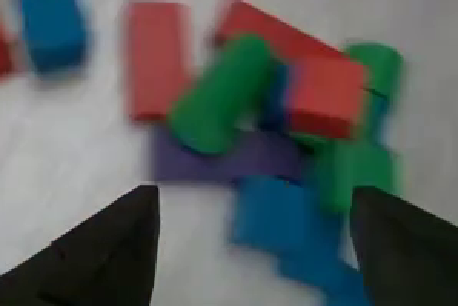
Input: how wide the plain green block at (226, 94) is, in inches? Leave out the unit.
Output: 1.1
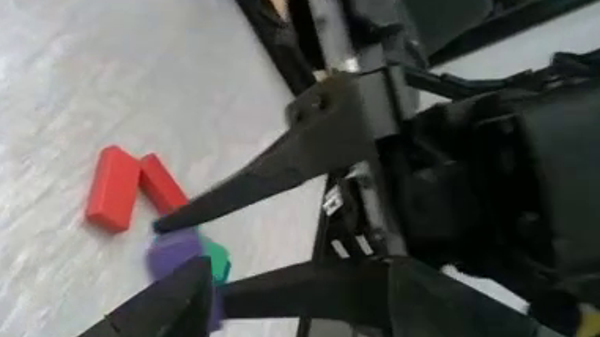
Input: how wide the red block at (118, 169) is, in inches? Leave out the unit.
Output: 1.3
